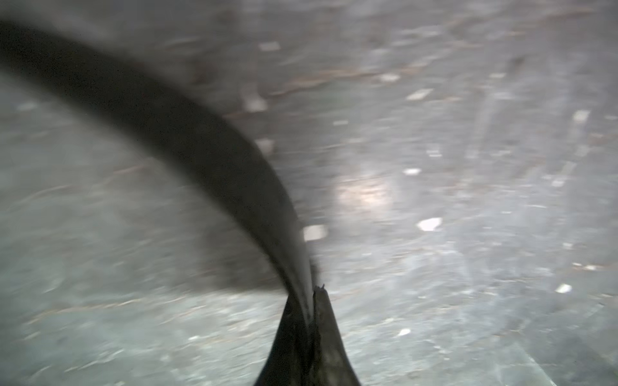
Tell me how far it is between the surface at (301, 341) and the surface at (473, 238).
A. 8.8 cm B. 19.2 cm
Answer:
A
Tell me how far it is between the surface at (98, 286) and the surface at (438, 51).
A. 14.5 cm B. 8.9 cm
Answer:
A
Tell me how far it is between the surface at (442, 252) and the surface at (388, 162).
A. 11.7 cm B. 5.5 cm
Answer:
B
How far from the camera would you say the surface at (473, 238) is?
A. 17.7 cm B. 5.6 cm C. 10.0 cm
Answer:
C
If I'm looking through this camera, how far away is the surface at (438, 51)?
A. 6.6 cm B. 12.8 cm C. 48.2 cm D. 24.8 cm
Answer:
A
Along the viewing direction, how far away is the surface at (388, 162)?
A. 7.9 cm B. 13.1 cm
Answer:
A
